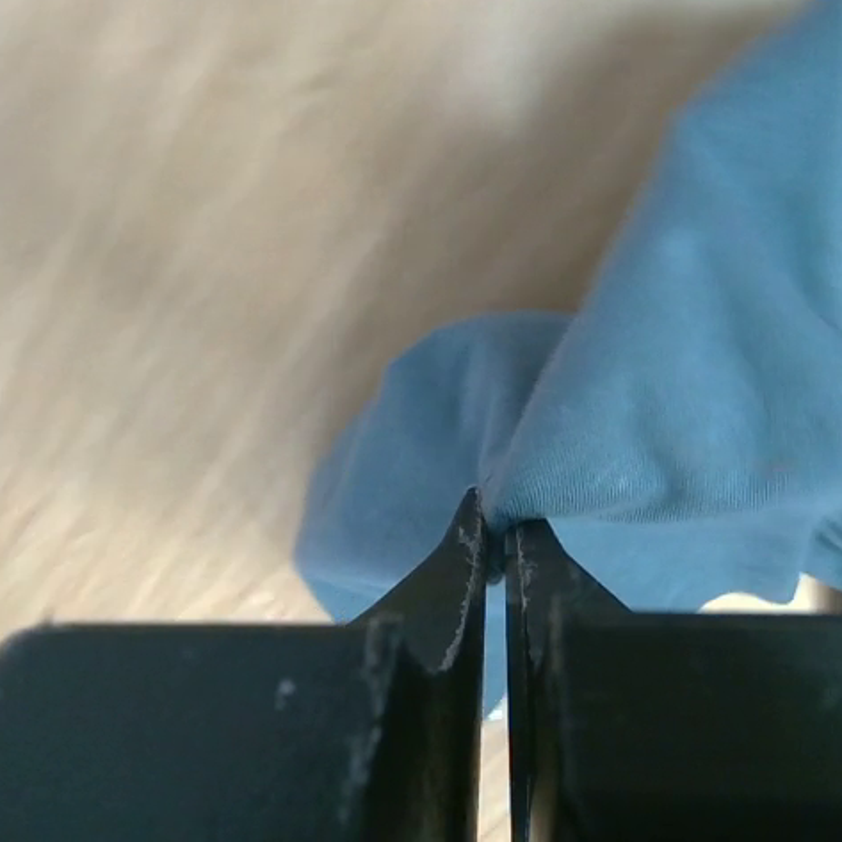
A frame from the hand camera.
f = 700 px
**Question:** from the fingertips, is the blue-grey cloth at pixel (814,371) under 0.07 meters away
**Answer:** nope

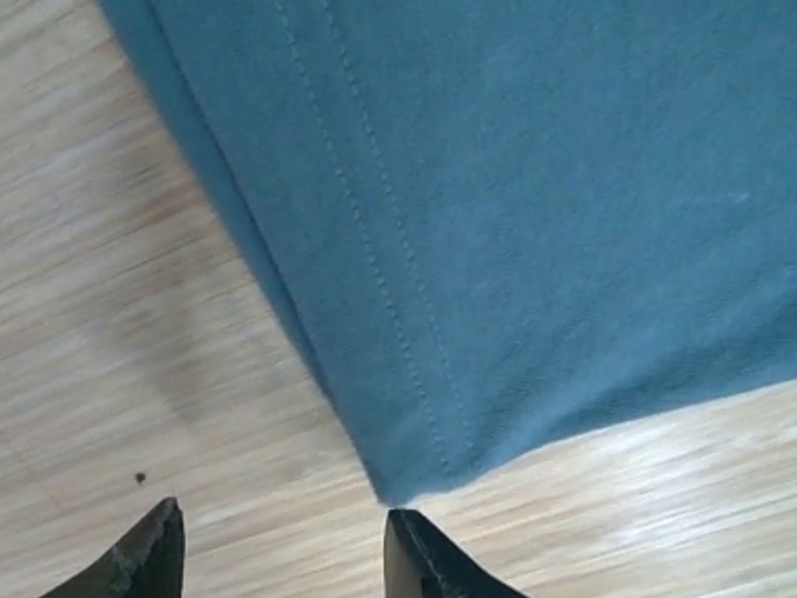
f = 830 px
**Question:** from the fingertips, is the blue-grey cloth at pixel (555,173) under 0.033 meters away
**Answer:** nope

